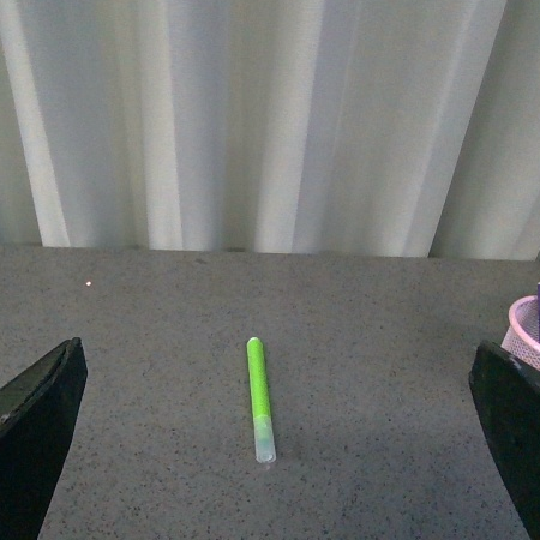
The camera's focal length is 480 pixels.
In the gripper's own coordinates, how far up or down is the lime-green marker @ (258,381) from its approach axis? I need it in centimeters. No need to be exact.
down 25 cm
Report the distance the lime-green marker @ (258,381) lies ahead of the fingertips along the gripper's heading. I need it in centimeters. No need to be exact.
25 cm
